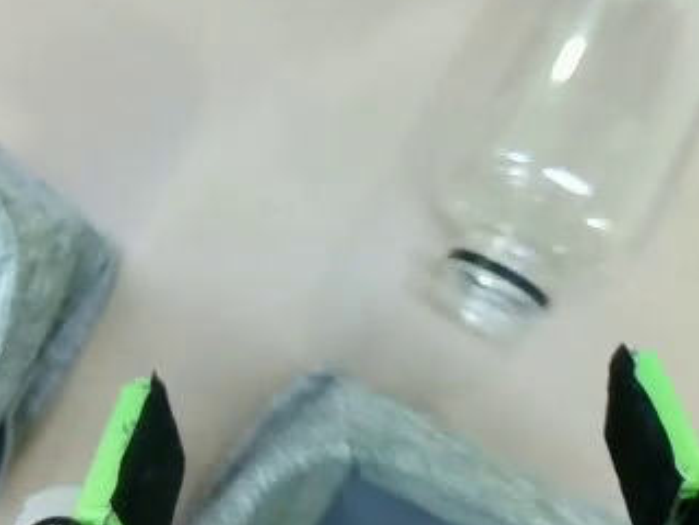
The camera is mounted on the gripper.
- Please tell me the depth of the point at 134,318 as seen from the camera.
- 12 in.
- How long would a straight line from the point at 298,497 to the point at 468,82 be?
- 7 in.
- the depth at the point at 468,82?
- 13 in.
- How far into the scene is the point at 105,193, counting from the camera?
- 12 in.
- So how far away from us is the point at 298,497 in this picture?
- 11 in.
